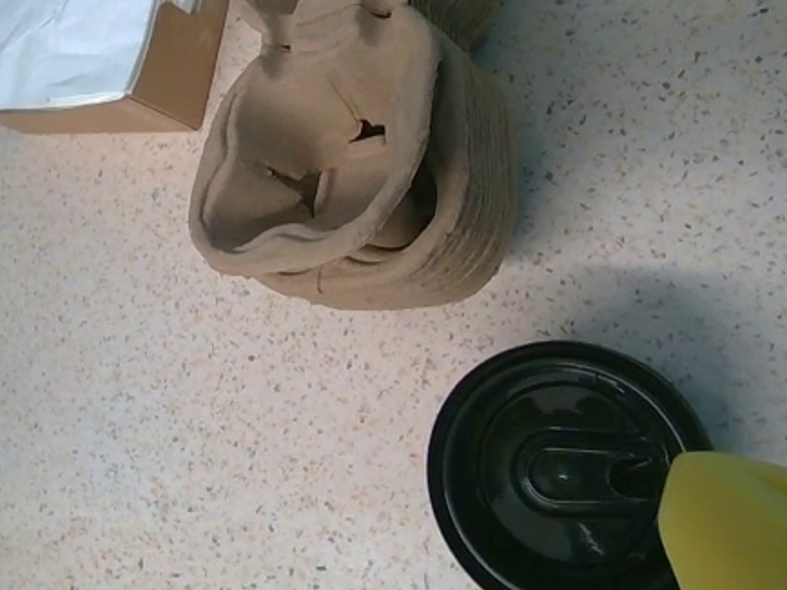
To line up with the black lid @ (559, 436), the gripper should sidestep right.
The correct sideways move for the gripper to avoid the brown cup carrier @ (358, 177) is to the left.
The vertical direction in the picture that takes the brown cup carrier @ (358, 177) to the black lid @ (559, 436) is down.
